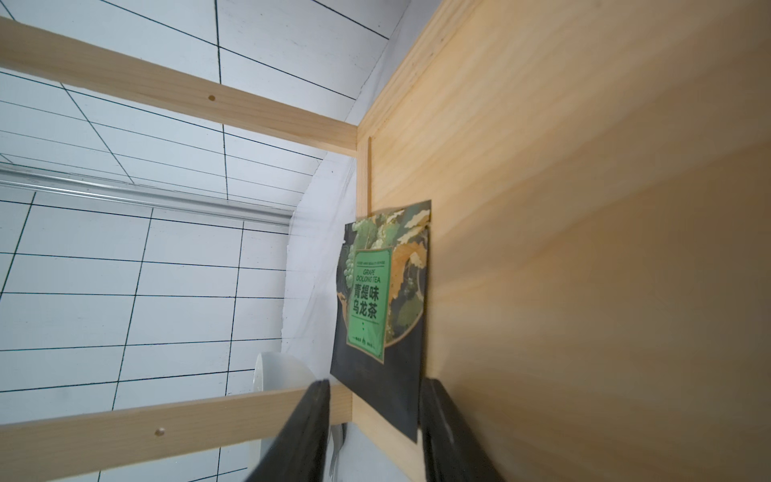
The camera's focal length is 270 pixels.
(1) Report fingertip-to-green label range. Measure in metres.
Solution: Estimated at 0.051 m.
